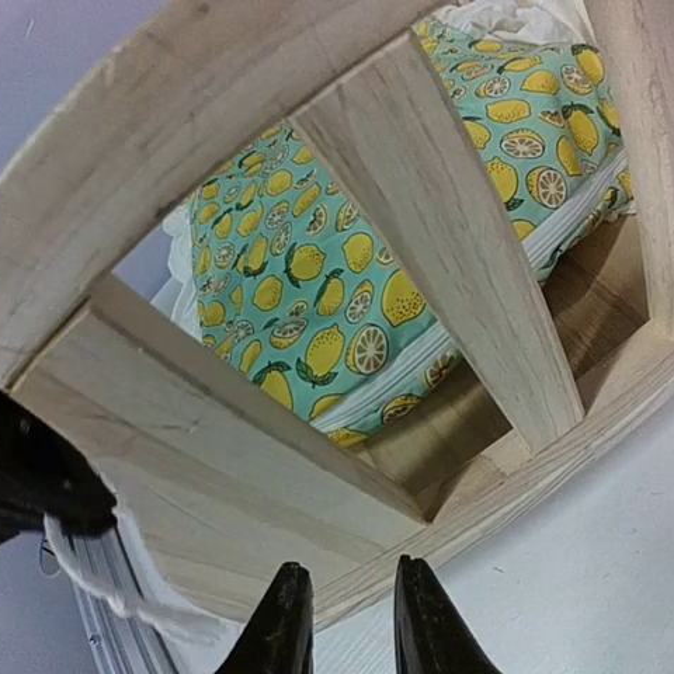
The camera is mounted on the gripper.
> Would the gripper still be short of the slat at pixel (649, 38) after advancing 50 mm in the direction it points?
no
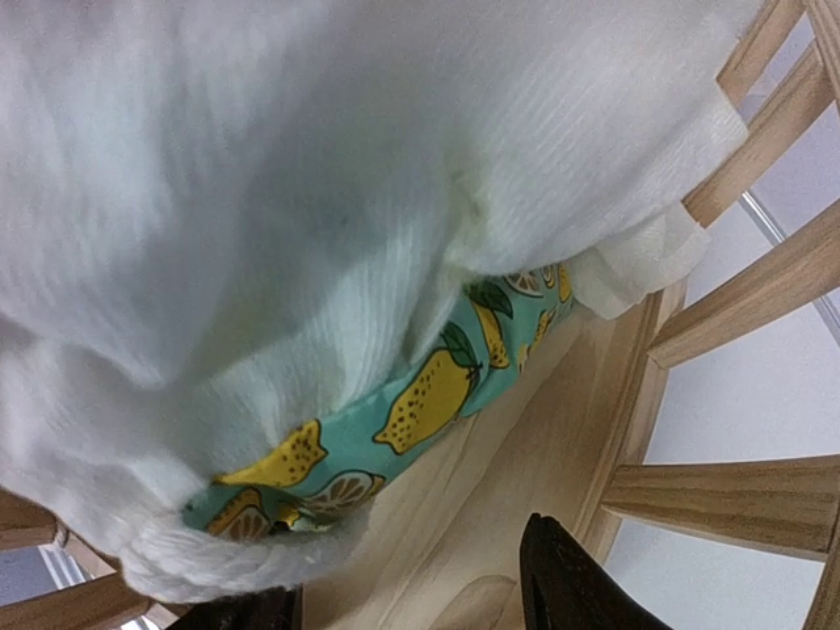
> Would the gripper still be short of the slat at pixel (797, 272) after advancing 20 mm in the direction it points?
yes
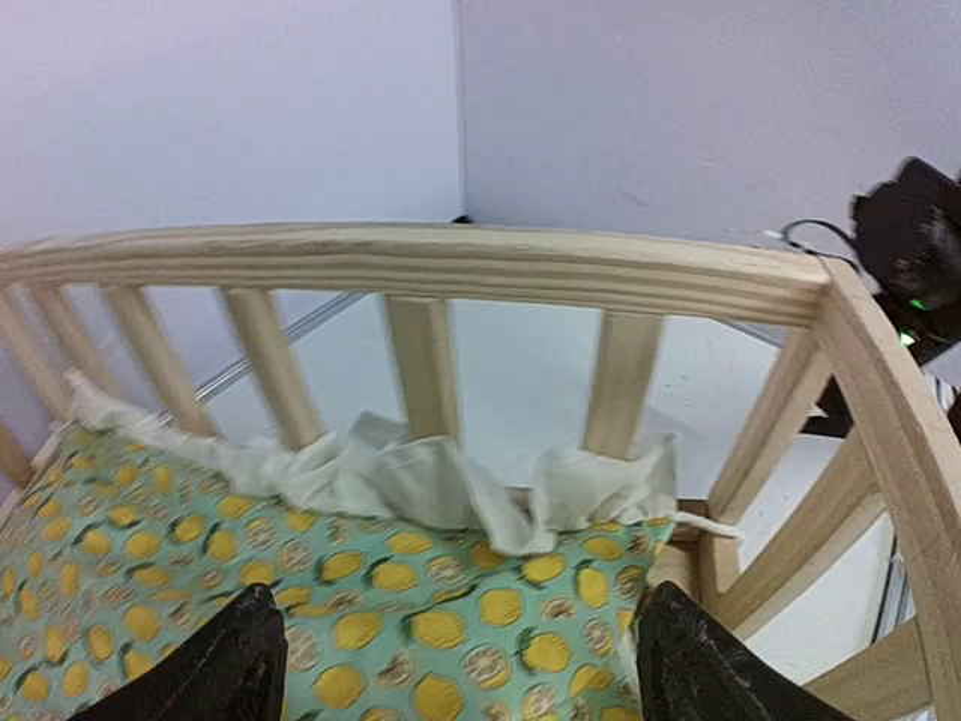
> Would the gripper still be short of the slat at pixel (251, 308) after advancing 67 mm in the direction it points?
yes
